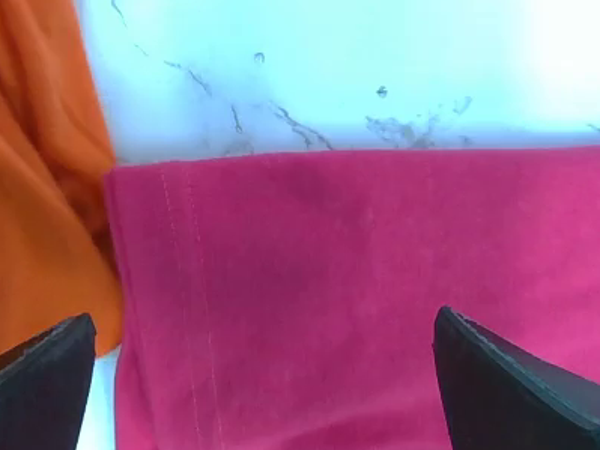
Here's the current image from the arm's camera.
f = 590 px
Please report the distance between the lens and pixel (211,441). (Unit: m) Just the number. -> 0.185
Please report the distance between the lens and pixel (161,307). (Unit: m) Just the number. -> 0.174
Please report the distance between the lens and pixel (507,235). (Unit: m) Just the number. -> 0.183
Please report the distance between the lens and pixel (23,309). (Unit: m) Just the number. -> 0.156
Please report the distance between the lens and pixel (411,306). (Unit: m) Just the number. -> 0.188
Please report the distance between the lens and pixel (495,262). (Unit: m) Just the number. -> 0.185
